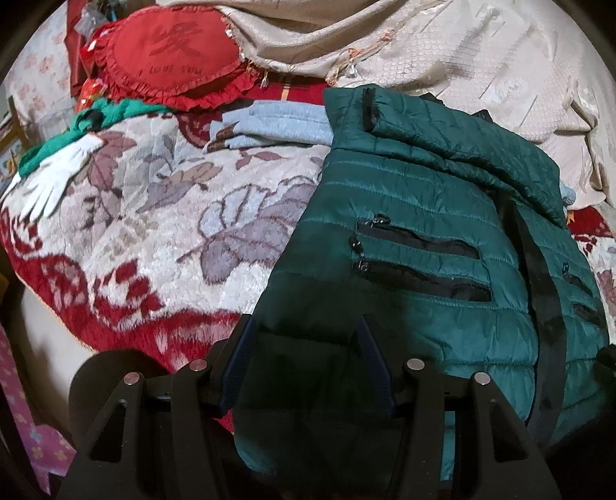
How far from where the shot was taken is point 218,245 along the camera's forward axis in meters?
0.196

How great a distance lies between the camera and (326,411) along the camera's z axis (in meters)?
0.104

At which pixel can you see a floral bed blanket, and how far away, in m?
[154, 215], 0.230 m

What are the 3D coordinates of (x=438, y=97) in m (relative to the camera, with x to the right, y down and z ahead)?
(0.272, -0.335, 0.354)

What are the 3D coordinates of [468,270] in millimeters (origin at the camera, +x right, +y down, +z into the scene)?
(122, 10, 151)

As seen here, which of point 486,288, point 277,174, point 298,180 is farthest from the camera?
point 277,174

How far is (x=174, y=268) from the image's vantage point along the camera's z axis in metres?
0.185

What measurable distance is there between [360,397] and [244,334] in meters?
0.068

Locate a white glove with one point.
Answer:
(58, 181)

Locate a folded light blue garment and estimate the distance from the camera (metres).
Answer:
(273, 127), 0.307 metres

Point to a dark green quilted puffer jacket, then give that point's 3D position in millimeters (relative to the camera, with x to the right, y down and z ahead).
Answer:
(416, 215), at (93, -37, 188)

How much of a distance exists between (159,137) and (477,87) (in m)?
0.656

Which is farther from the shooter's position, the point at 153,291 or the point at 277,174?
the point at 277,174

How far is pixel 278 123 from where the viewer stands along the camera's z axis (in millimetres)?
331

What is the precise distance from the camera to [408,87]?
13.65 inches

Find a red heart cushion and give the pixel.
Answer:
(169,58)

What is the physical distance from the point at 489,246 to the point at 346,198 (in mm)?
137

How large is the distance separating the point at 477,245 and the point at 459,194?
0.252 feet

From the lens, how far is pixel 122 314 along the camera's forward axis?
0.156 metres

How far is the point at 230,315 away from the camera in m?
0.151

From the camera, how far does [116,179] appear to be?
0.804ft

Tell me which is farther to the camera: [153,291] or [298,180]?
[298,180]
